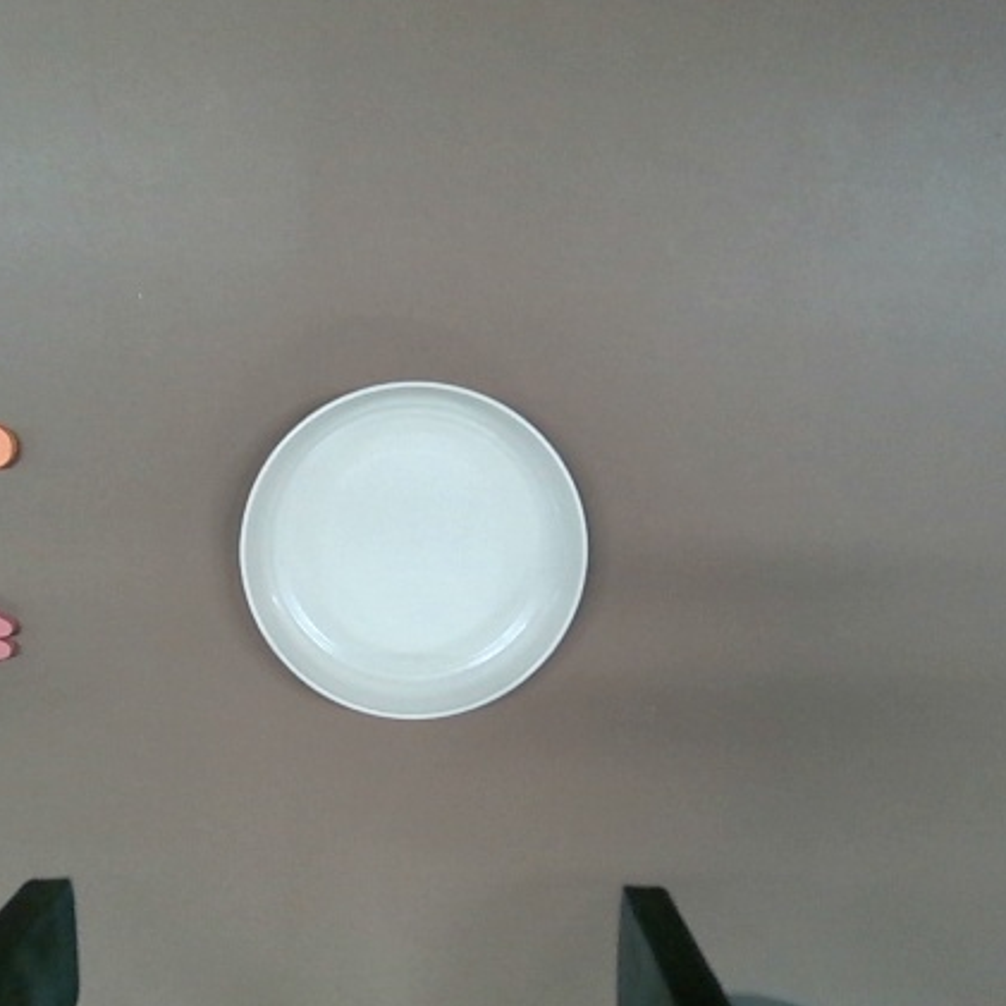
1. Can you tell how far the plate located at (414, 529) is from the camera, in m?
0.546 m
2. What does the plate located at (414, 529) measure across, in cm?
19.8 cm
